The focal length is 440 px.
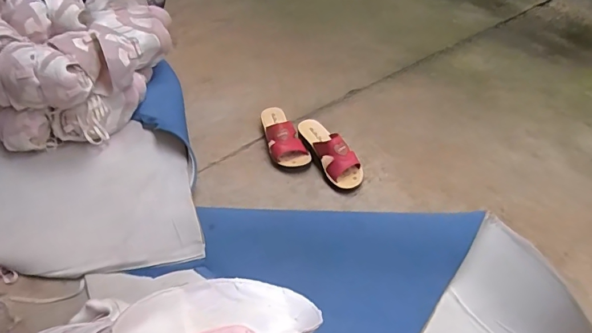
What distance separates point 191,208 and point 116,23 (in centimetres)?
54.9

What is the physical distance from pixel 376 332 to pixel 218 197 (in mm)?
460

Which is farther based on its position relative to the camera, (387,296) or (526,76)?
(526,76)

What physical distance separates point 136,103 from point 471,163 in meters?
0.85

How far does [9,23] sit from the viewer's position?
42.90 inches

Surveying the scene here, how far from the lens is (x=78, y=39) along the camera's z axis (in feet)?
3.50

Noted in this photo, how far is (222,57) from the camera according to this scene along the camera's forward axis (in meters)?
1.46

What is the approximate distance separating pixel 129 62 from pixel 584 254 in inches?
42.17

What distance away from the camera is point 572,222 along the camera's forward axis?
0.92 m

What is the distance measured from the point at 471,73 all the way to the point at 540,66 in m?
0.20

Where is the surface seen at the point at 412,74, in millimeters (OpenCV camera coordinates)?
(341, -271, 1305)

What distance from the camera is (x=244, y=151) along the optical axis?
3.690ft

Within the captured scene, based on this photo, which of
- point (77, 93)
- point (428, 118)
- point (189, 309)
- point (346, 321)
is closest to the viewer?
point (189, 309)

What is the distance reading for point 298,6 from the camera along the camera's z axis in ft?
5.22

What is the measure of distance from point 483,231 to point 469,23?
897 millimetres

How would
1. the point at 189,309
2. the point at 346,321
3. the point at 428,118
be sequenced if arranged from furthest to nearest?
the point at 428,118
the point at 346,321
the point at 189,309

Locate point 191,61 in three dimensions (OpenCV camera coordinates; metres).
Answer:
(-0.340, -0.340, 1.443)

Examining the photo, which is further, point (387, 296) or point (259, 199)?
point (259, 199)

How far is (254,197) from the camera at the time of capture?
1020 mm

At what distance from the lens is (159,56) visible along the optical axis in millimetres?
1207

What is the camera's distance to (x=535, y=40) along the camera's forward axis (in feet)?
4.53

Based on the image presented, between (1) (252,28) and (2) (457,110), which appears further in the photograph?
(1) (252,28)

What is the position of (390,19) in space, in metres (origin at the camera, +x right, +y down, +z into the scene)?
(0.318, -0.497, 1.494)
